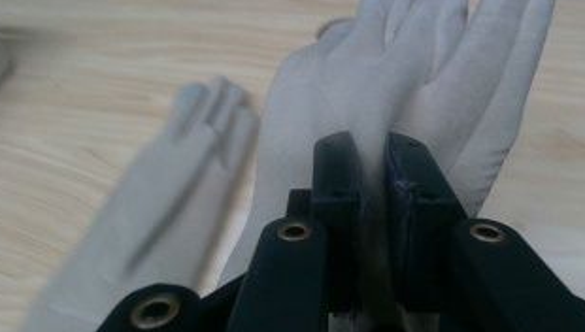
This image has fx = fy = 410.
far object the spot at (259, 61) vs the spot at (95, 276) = the spot at (259, 61)
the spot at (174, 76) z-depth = 360 millimetres
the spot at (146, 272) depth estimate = 250 millimetres
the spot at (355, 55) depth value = 142 millimetres
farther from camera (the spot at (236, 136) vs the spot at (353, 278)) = the spot at (236, 136)
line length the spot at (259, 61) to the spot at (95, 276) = 204 millimetres
